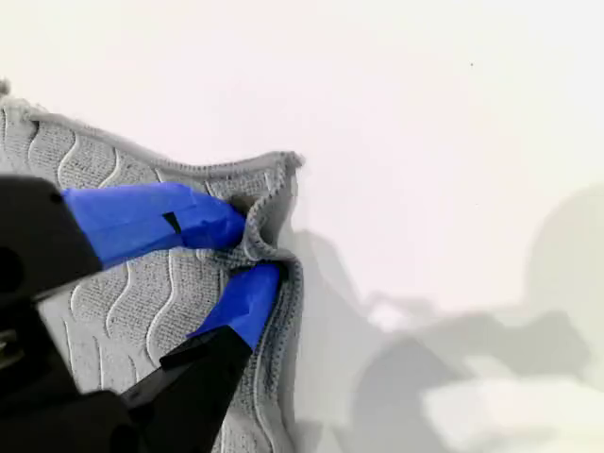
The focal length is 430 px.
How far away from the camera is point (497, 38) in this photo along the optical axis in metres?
0.105

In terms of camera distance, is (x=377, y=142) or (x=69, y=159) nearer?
(x=377, y=142)

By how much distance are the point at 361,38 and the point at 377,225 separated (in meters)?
0.054

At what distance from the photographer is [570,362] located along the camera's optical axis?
0.370 feet

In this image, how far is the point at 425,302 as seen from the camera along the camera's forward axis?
5.06 inches

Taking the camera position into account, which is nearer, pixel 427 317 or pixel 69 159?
pixel 427 317

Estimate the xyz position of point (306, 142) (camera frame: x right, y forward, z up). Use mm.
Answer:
(0, 136, 27)

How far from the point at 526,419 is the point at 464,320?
3.2 centimetres

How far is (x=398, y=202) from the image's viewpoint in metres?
0.126

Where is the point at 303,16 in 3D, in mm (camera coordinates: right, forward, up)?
(-1, 127, 62)

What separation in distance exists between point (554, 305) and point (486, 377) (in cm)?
3.0

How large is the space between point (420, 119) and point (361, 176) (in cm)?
2.3

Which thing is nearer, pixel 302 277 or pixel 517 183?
pixel 517 183

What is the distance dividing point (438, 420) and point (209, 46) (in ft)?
0.470

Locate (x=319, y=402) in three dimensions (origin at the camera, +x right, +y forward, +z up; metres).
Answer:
(0.005, 0.157, -0.065)

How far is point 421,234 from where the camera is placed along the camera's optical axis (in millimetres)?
125

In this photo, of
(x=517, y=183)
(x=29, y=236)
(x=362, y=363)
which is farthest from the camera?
(x=362, y=363)

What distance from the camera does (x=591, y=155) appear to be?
0.101 meters

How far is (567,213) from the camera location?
106 mm

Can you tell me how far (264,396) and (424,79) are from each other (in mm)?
121

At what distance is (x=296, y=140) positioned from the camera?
0.451 ft

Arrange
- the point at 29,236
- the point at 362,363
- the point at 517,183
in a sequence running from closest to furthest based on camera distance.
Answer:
the point at 29,236 < the point at 517,183 < the point at 362,363

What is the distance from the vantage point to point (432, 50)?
11.2 cm
